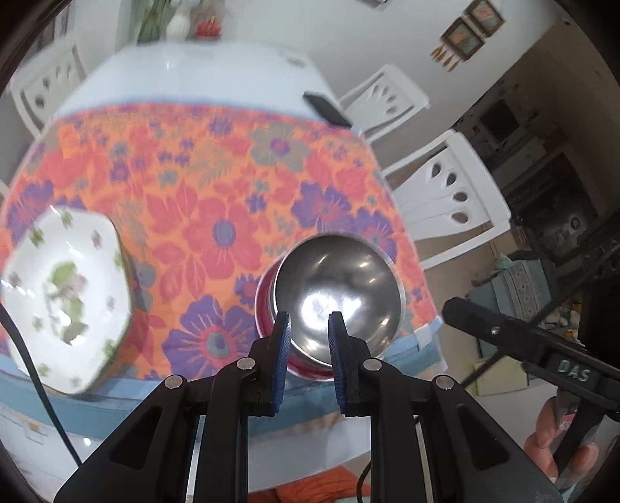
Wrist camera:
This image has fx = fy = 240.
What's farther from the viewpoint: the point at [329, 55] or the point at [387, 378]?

The point at [329, 55].

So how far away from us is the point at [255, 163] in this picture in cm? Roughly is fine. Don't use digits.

Thirty-five centimetres.

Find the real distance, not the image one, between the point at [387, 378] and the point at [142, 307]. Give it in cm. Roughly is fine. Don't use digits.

Twenty-four centimetres.

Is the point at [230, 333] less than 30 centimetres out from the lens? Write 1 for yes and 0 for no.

1

